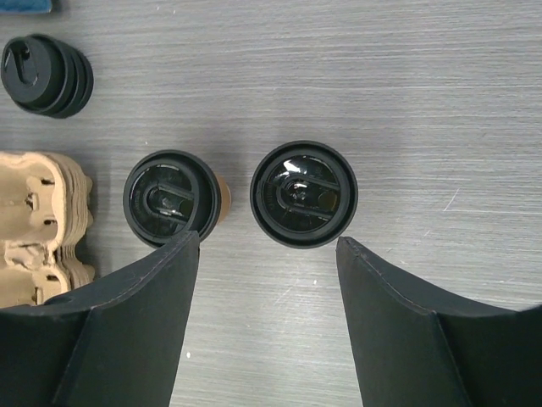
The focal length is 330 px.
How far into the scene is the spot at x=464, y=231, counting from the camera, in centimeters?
34.1 centimeters.

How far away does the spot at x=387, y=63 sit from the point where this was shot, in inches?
13.7 inches.

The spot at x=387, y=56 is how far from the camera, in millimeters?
349 millimeters.

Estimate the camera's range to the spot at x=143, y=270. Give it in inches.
3.8 inches.

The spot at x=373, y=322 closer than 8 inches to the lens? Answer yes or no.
Yes.

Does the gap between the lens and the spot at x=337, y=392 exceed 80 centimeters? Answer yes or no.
No.

